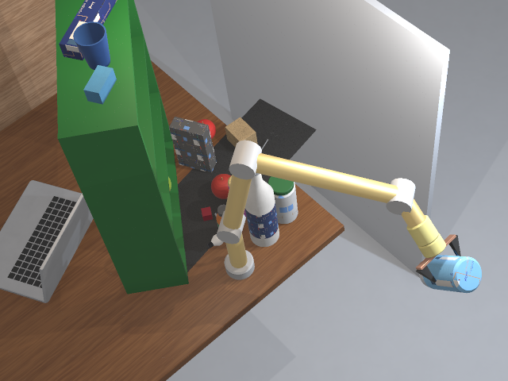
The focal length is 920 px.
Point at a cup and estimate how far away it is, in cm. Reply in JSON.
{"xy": [93, 44], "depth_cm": 181.3}
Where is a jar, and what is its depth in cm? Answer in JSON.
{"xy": [284, 199], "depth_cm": 229.8}
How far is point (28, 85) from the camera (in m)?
2.632
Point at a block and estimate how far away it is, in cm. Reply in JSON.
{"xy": [100, 84], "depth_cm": 181.6}
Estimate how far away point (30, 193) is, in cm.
251.8
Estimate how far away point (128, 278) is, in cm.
226.3
